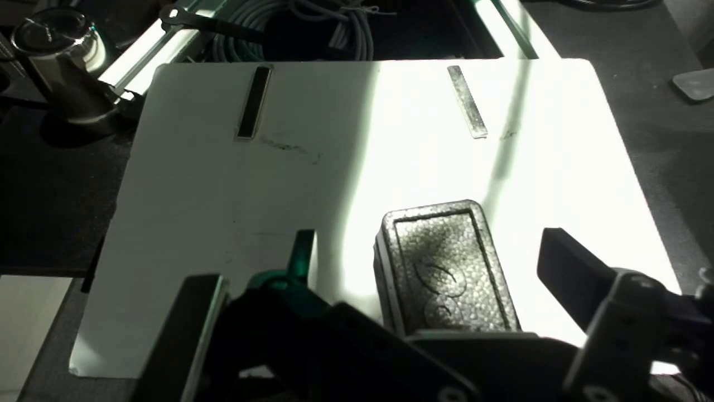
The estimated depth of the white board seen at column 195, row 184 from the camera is 23.9 cm.
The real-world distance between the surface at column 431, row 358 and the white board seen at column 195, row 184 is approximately 19.8 cm.
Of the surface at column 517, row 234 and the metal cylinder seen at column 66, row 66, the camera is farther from the metal cylinder seen at column 66, row 66.
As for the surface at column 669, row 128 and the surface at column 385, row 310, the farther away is the surface at column 669, row 128.
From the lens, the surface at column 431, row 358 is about 7.8 cm away.
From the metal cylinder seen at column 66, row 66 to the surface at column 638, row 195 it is 37.2 cm.
